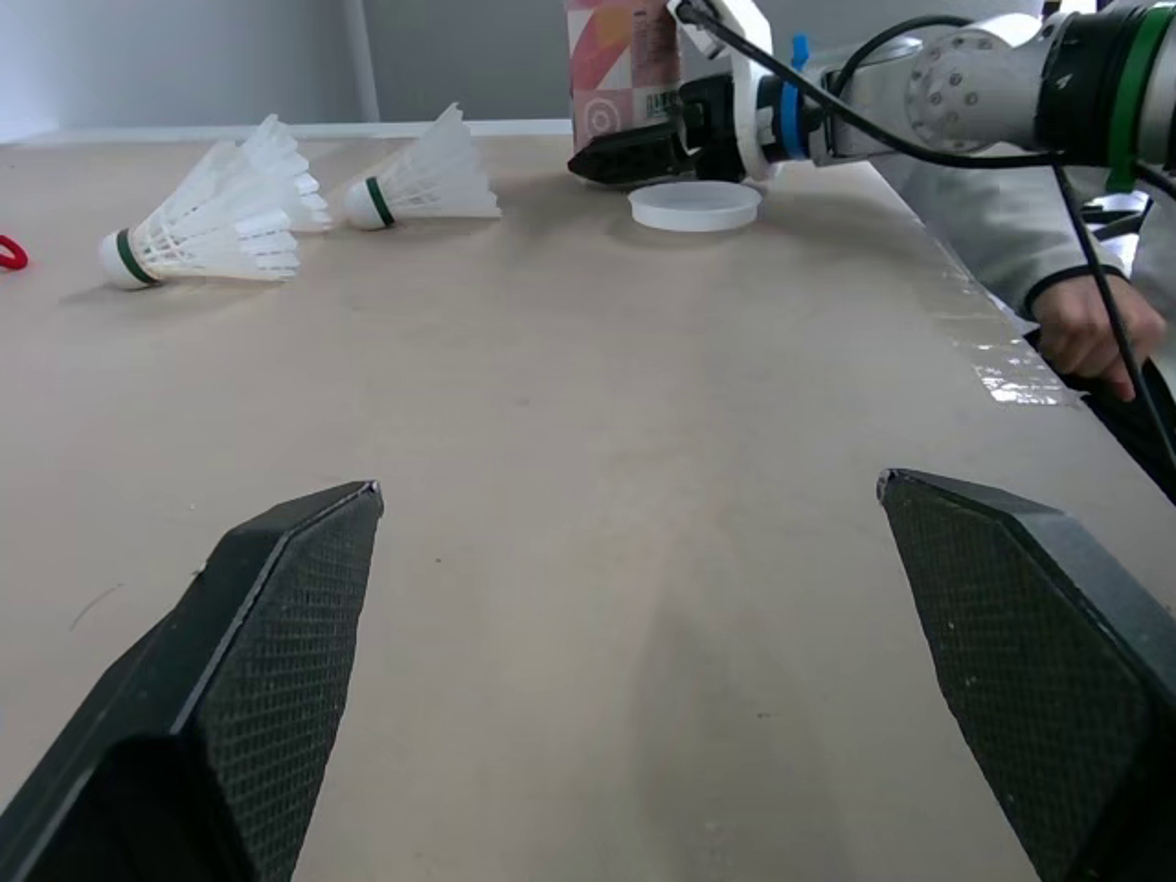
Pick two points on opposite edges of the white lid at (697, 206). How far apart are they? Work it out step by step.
Actual span ≈ 6.5 cm
Edges: (633, 206), (757, 206)
Apparent span = 757 - 633 = 124 px
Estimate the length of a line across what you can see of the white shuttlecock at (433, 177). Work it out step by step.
Actual span ≈ 7.9 cm
Edges: (347, 211), (481, 159)
Apparent span = √((481 - 347)² + (211 - 159)²) = 144 px
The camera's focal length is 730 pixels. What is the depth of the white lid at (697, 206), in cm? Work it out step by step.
Distance = focal length × actual span / apparent span = 730 × 6.5 / 124 = 38.3 cm
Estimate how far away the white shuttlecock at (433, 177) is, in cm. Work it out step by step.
Distance = focal length × actual span / apparent span = 730 × 7.9 / 144 = 40.0 cm
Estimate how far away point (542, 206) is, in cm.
42.3
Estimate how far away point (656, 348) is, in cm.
25.4
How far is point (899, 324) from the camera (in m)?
0.27
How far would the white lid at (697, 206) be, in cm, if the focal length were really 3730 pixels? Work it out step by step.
Distance = focal length × actual span / apparent span = 3730 × 6.5 / 124 = 195.5 cm
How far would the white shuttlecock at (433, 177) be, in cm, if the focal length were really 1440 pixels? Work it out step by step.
Distance = focal length × actual span / apparent span = 1440 × 7.9 / 144 = 79.0 cm
